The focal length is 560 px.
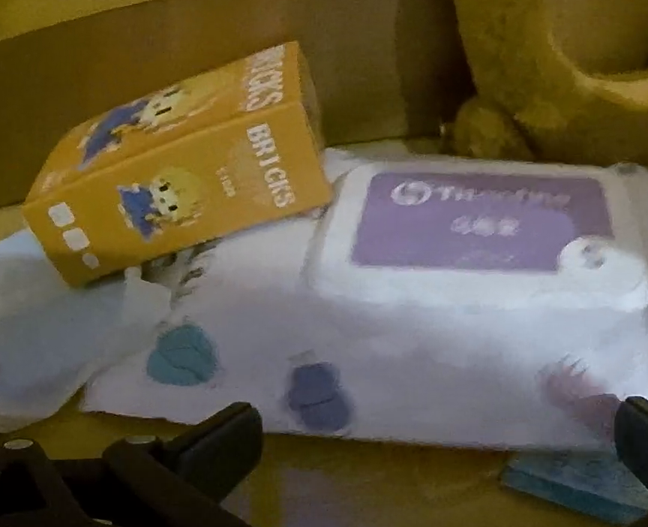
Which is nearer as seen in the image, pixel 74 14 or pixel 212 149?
pixel 212 149

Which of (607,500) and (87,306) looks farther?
(87,306)

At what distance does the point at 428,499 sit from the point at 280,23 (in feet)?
0.622

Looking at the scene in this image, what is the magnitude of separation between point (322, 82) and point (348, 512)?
0.589 ft

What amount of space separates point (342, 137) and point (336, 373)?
143 millimetres

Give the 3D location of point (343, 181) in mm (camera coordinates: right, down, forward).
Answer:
(7, -30, 203)

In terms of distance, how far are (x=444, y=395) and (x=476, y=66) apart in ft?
0.434

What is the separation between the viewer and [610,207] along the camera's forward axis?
17.4 centimetres

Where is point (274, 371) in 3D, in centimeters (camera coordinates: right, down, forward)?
(-1.5, 3.1, 16.1)

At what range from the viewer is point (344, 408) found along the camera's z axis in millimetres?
151

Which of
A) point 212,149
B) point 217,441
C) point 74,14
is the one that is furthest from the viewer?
point 74,14

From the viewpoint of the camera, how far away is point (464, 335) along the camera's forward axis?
15.3 cm

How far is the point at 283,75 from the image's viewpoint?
0.194 metres

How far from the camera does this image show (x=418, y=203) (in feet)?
0.612

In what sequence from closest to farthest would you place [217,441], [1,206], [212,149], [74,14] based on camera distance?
1. [217,441]
2. [212,149]
3. [74,14]
4. [1,206]

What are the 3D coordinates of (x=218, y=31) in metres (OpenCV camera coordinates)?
(-0.048, -0.097, 0.220)

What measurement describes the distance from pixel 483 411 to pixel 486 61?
136 millimetres

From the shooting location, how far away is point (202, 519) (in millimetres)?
74

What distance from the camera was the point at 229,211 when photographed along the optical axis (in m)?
0.190

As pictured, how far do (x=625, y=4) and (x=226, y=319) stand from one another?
231 mm

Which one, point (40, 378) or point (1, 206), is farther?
point (1, 206)

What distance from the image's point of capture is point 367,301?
16.4 centimetres

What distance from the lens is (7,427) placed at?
17.1 centimetres
